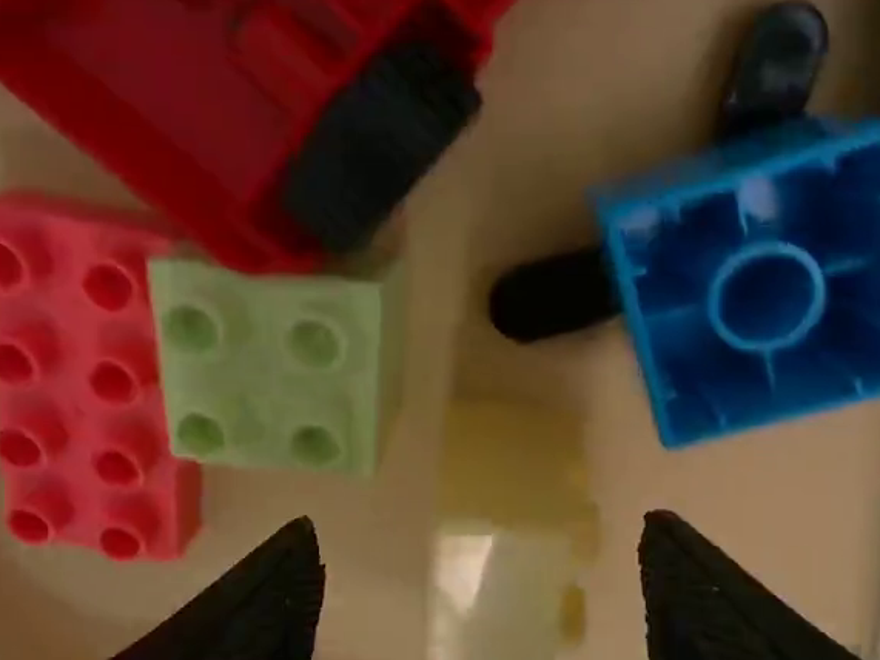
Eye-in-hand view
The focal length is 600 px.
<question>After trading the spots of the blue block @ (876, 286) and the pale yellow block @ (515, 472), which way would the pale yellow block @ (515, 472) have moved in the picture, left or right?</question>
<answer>Right.</answer>
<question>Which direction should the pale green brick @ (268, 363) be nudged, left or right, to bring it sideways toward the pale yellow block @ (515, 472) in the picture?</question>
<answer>Right.</answer>
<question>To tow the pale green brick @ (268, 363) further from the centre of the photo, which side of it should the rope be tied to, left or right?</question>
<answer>Left.</answer>
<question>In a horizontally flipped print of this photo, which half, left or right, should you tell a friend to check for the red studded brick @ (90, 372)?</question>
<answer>Right.</answer>
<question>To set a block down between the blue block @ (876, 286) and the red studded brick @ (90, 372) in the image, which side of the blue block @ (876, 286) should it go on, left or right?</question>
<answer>Left.</answer>
